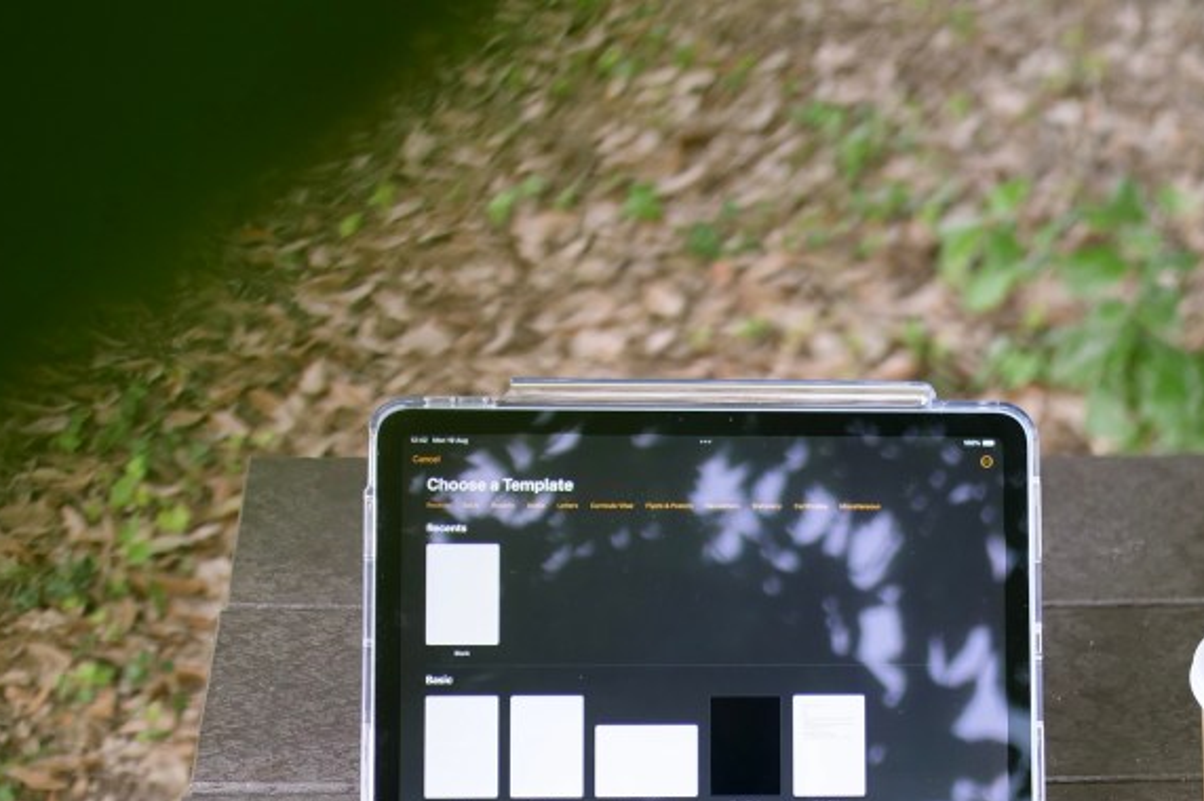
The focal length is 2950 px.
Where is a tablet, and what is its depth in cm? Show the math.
Position in the image: (703, 641)
Opposite edges: (367, 641), (1038, 641)
Span in pixels = 1038 - 367 = 671 px
Real span ≈ 25.5 cm
Distance = focal length · real span / span in pixels = 2950 · 25.5 / 671 = 112.1 cm
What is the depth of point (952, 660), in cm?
112.2
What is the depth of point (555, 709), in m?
1.118
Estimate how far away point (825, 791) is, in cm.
112.1
